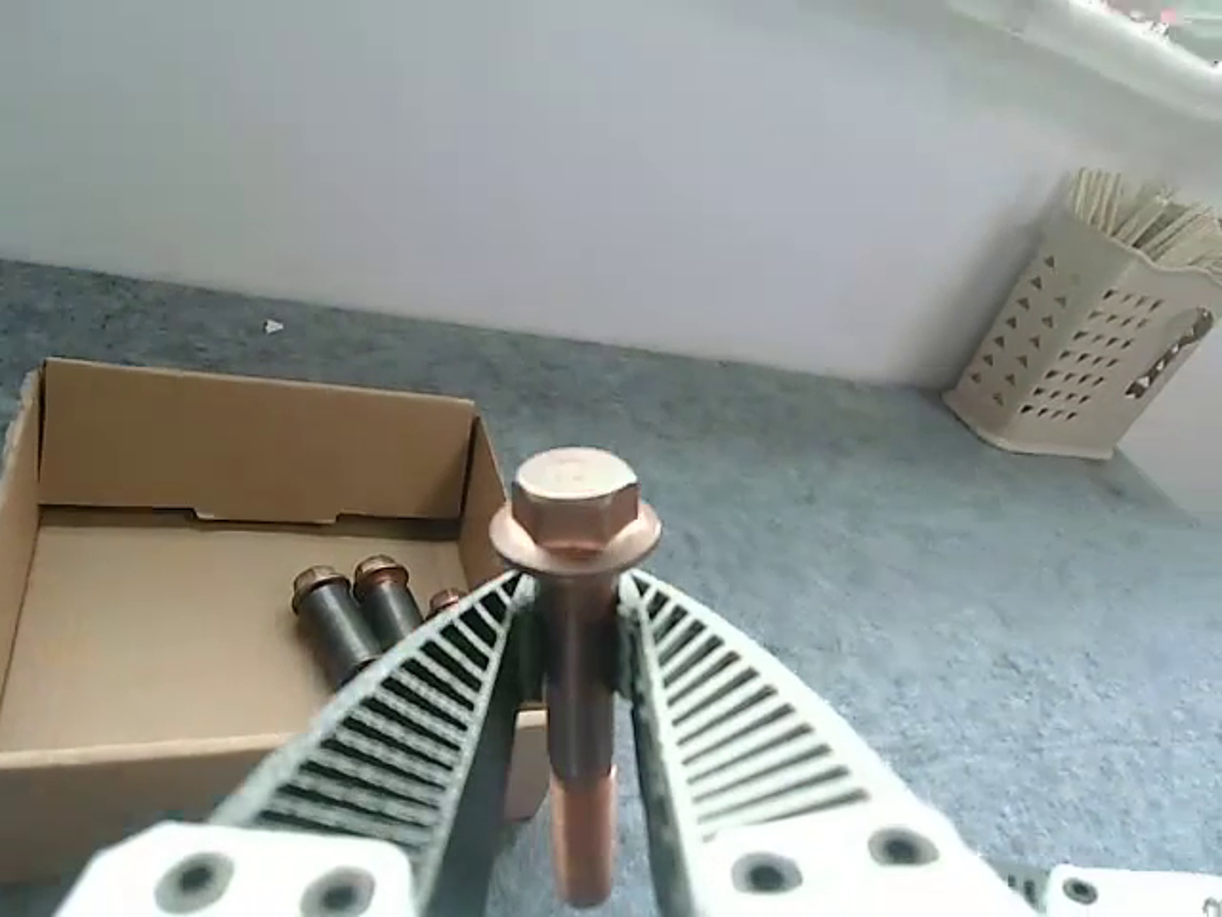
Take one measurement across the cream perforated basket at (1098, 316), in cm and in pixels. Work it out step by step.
Real span ≈ 16.2 cm
Opposite edges: (1024, 452), (1142, 256)
Span in pixels = √((1142 − 1024)² + (452 − 256)²) = 229 px
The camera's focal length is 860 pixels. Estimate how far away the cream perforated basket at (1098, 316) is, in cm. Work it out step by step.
Distance = focal length × real span ÷ span in pixels = 860 × 16.2 ÷ 229 = 60.8 cm
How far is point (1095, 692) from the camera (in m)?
0.434
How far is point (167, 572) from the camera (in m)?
0.304
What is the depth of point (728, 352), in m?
0.593
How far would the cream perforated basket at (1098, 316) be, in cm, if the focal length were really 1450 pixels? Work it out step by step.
Distance = focal length × real span ÷ span in pixels = 1450 × 16.2 ÷ 229 = 102.6 cm
